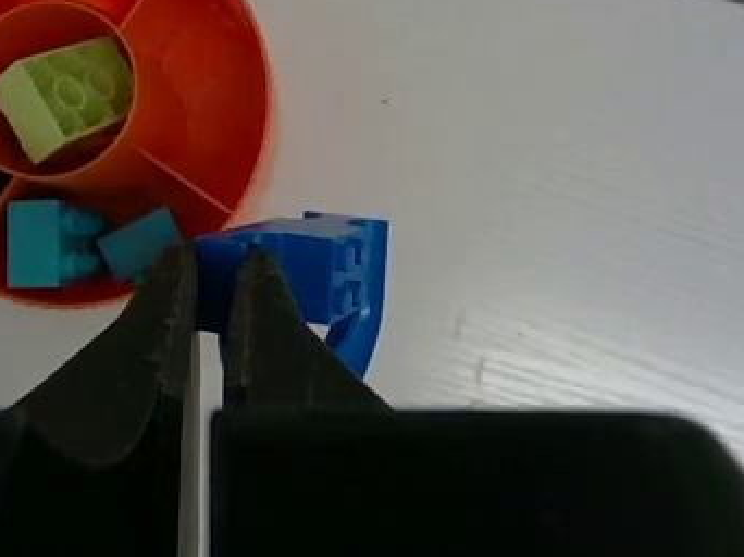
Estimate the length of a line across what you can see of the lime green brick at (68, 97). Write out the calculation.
True size ≈ 3.1 cm
Edges: (47, 53), (86, 133)
Apparent size = √((86 − 47)² + (133 − 53)²) = 89 px
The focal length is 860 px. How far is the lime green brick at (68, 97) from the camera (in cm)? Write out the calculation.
Distance = focal length × true size / apparent size = 860 × 3.1 / 89 = 30.0 cm
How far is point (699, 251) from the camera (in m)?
0.375
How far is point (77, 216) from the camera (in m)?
0.318
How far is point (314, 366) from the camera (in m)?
0.091
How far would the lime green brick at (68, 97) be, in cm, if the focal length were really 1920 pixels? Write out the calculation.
Distance = focal length × true size / apparent size = 1920 × 3.1 / 89 = 66.9 cm
